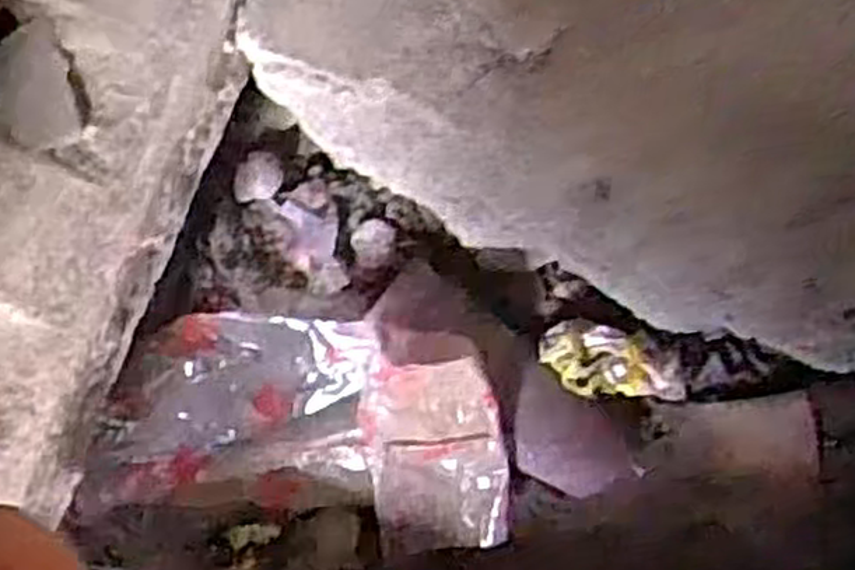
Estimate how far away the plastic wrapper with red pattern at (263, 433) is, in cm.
56.9
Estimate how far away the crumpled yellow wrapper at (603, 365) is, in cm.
56.4
